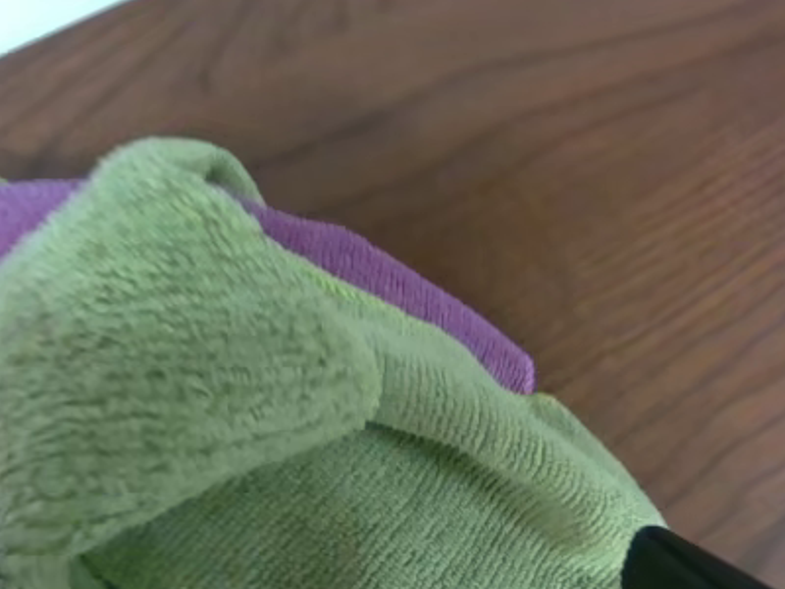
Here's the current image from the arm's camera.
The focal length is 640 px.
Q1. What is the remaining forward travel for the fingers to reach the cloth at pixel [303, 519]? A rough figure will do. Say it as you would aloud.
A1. Three centimetres.

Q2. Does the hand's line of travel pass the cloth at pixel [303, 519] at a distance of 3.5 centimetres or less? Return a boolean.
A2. True

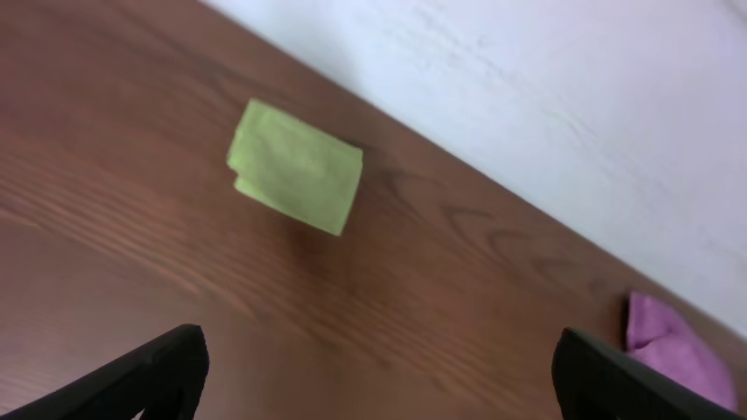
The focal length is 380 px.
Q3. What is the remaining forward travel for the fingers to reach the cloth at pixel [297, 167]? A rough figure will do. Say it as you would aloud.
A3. Thirty-seven centimetres.

